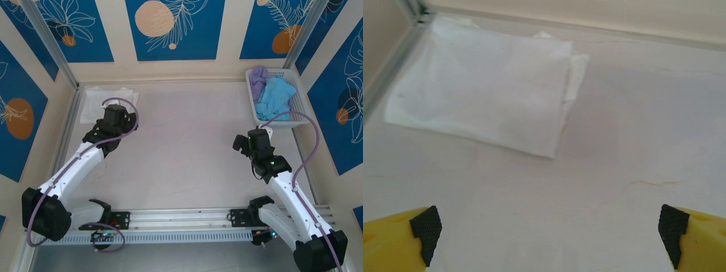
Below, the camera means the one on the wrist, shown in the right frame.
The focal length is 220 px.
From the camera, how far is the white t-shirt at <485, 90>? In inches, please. 14.6 in
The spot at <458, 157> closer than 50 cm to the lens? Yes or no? yes
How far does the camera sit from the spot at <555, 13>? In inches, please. 17.9 in
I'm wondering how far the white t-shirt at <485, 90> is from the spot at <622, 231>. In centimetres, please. 29.2 cm
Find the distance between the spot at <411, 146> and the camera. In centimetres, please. 32.4 cm
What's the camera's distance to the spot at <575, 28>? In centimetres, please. 45.0 cm
